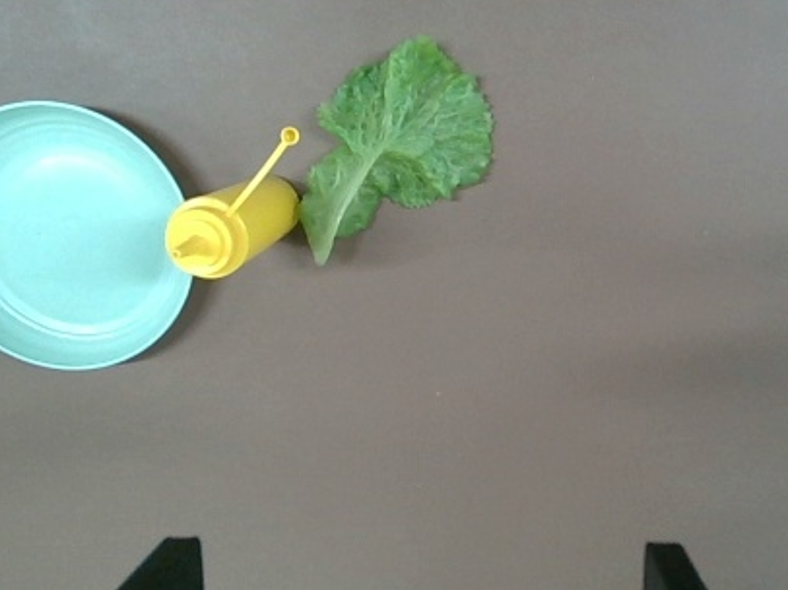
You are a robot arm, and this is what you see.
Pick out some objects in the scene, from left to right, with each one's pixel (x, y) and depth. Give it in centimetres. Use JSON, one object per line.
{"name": "yellow squeeze bottle", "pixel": [210, 235], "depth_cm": 41.8}
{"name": "green lettuce leaf", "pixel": [412, 129], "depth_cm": 53.6}

